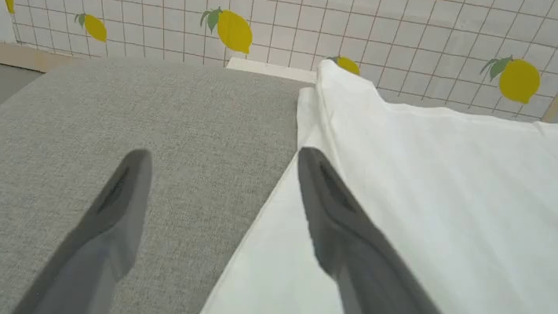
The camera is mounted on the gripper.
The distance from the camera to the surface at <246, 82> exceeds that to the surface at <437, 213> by 10.3 cm.
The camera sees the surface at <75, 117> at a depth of 27.0 cm.
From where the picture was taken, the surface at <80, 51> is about 90.2 cm away.
